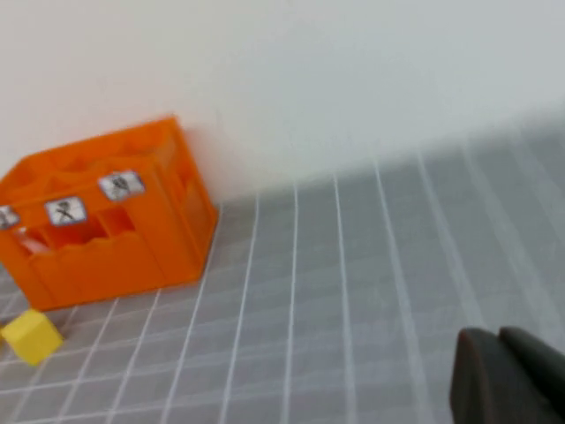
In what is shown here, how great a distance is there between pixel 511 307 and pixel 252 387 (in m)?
0.229

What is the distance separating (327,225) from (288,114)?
14.9 cm

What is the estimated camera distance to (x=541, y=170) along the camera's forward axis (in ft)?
1.949

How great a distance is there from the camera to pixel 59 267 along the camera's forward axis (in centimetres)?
56.5

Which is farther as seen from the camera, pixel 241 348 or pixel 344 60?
pixel 344 60

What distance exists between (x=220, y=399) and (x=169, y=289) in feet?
0.575

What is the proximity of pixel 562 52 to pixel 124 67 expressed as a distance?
1.641 feet

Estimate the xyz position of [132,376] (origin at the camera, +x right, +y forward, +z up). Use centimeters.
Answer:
(-13.6, 49.6, -14.1)

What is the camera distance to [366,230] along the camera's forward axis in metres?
0.594

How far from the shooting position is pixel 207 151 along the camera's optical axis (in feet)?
2.265

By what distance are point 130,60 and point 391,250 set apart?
369mm

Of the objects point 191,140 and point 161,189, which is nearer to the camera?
point 161,189

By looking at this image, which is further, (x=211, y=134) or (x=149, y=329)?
(x=211, y=134)

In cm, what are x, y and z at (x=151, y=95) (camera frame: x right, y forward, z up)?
(-15.7, 65.2, 15.5)

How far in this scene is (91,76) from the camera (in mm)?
641

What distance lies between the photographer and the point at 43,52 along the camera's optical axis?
0.627 meters

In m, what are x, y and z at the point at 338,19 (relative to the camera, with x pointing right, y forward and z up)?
(0.063, 0.590, 0.223)

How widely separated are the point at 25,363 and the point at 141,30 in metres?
0.377

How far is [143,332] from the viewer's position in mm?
543

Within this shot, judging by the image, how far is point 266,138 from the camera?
0.677m

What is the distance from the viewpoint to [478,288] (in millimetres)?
481
